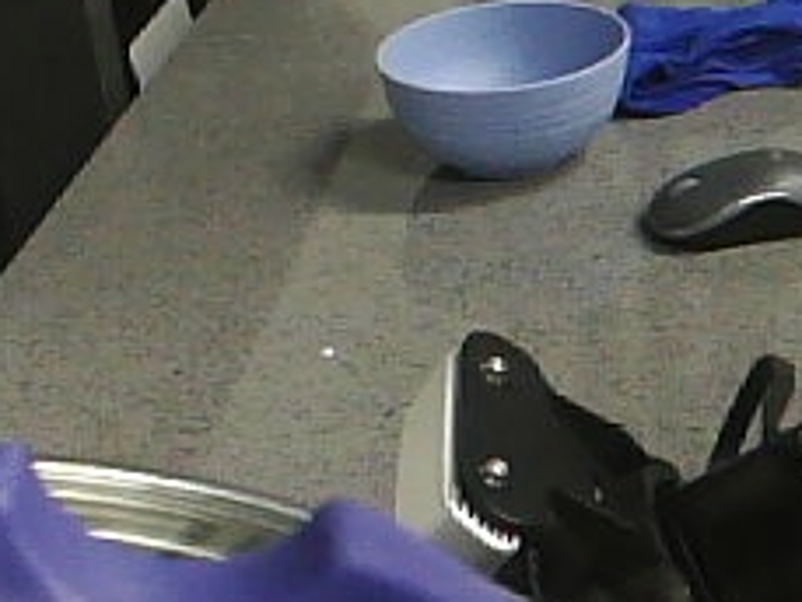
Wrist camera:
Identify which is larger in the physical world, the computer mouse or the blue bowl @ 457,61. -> the blue bowl
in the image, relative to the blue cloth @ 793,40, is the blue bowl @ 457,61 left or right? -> left
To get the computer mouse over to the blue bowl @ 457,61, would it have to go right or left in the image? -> left
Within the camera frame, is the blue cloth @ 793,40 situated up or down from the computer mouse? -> up
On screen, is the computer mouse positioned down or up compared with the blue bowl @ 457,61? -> down
